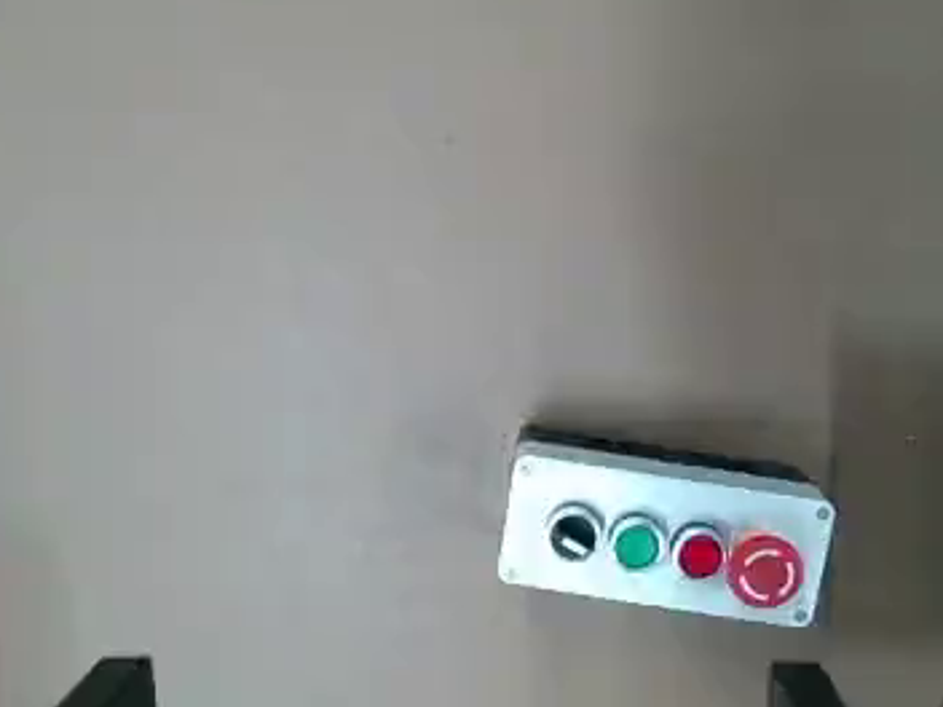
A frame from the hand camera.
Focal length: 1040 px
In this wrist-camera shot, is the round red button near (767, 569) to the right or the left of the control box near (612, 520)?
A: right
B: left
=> A
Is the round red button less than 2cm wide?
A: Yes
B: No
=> B
